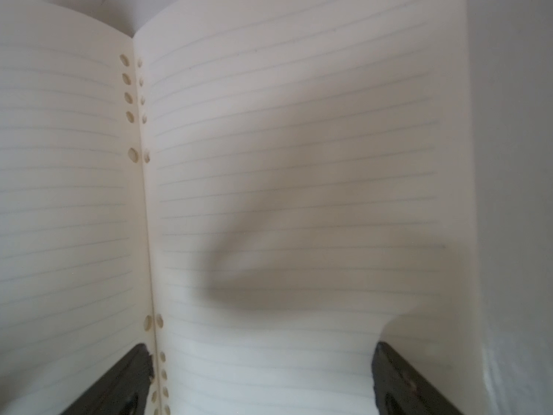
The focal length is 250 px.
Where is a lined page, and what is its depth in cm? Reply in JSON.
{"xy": [306, 130], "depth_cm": 10.5}
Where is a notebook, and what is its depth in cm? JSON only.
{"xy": [200, 188], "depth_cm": 12.4}
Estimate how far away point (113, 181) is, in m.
0.127
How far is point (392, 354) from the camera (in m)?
0.088
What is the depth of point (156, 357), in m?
0.144
